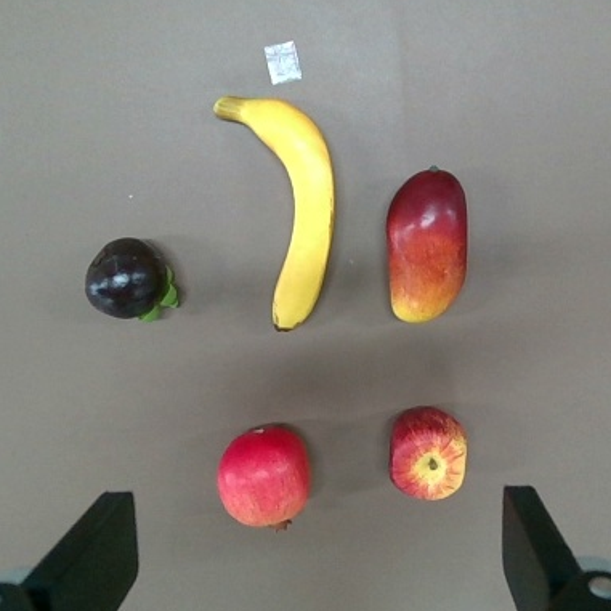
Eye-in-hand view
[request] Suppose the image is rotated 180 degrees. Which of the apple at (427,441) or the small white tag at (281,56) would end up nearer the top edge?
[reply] The apple
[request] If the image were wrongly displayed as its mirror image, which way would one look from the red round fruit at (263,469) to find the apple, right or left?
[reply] Left
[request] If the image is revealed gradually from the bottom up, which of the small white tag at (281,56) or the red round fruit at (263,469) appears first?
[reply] The red round fruit
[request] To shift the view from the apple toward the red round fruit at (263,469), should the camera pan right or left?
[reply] Left
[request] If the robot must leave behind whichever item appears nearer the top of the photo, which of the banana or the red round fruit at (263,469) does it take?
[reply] The red round fruit
